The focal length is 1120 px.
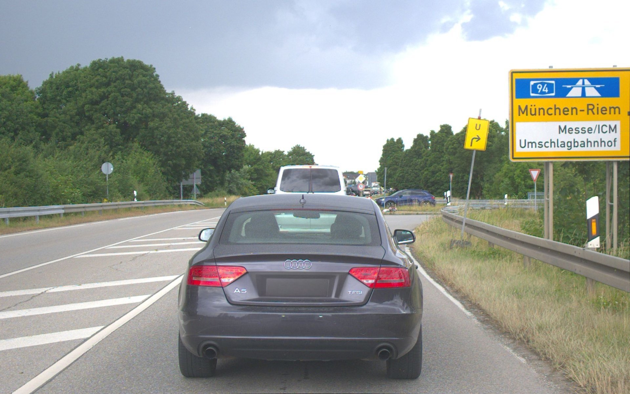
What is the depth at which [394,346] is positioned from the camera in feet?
24.5

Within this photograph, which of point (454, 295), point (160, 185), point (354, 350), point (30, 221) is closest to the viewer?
point (354, 350)

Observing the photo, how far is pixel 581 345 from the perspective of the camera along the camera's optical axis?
9.38 meters

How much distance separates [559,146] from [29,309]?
9.17 m

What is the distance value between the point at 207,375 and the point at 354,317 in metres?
1.25

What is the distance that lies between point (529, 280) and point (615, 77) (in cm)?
465

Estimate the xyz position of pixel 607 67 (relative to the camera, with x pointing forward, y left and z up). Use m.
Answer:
(18.50, -4.86, 2.06)

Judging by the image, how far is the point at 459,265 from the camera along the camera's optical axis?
18235 mm

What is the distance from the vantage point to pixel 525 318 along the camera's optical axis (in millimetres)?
11268

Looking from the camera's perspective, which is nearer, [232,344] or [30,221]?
[232,344]

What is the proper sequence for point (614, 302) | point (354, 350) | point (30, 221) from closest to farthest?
point (354, 350)
point (614, 302)
point (30, 221)

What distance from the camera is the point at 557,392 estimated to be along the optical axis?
8.14 metres

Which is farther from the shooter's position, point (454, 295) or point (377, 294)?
point (454, 295)

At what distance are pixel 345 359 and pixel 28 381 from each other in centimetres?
267

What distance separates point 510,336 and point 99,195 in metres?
46.4

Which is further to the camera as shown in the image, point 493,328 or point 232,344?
point 493,328

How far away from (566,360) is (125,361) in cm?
365

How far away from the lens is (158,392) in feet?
26.5

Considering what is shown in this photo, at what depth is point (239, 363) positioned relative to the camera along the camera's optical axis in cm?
751

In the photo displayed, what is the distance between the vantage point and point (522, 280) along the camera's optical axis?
47.0ft

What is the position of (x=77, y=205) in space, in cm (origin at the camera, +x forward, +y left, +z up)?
(4385, 919, -46)

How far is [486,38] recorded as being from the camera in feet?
60.4

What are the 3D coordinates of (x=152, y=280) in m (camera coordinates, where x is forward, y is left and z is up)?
(17.04, 2.43, -1.32)
